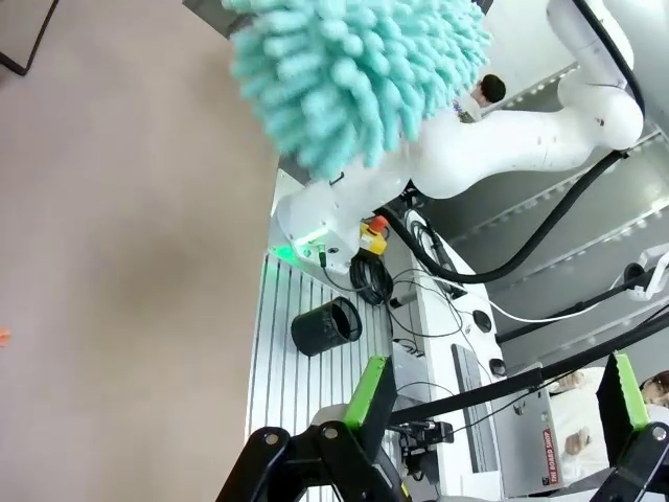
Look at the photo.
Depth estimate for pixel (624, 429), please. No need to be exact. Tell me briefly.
Measured from the camera, pixel (624, 429) is 8 cm away.
